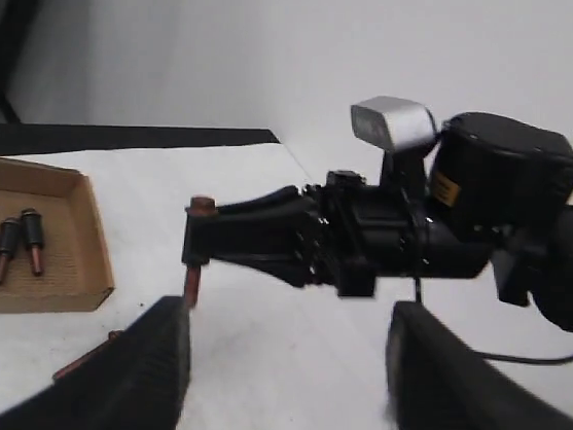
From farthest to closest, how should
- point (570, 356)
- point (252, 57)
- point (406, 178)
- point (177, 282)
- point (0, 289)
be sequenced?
point (252, 57), point (570, 356), point (177, 282), point (0, 289), point (406, 178)

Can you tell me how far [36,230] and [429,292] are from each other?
595mm

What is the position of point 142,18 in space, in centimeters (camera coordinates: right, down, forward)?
(-32.3, -44.2, 113.2)

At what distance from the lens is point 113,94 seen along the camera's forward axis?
1266 mm

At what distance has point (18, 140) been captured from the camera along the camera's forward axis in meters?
0.590

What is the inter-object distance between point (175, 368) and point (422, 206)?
236 millimetres

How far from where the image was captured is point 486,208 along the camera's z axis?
29.9 cm

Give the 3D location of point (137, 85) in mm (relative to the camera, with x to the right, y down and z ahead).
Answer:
(-355, -308, 1203)

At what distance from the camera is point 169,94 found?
114.3 centimetres

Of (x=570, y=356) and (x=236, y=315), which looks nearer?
(x=236, y=315)

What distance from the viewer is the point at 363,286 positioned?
261mm

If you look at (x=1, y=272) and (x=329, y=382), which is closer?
(x=1, y=272)

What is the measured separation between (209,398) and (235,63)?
682 mm

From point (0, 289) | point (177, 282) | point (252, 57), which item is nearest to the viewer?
point (0, 289)

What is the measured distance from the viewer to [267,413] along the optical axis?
55.4cm

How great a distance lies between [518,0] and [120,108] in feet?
3.068

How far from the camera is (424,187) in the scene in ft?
1.036

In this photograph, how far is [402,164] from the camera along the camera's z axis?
0.303 meters

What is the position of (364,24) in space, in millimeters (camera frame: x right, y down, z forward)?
(125, -307, 809)

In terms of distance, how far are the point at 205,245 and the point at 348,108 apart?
0.623 m

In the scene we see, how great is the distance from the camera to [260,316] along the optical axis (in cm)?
64.0

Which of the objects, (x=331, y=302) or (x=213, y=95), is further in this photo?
(x=213, y=95)

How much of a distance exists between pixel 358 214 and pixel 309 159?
2.137ft
